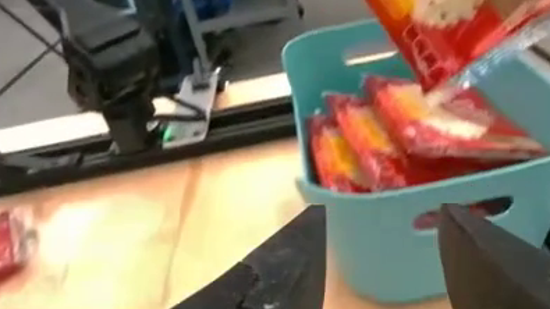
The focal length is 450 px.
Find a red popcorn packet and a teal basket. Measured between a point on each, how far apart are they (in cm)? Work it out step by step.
Red popcorn packet: at (457, 128), depth ≈ 32.1 cm
Teal basket: at (386, 252), depth ≈ 27.1 cm
Gap across the image ≈ 9.5 cm
Depth gap = 32.1 - 27.1 = 5.0 cm
Straight-line distance = √(gap across the image² + depth gap²) = √(9.5² + 5.0²) = 10.7 cm
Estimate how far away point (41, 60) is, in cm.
326.1
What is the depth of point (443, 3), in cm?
26.6
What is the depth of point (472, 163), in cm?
30.7
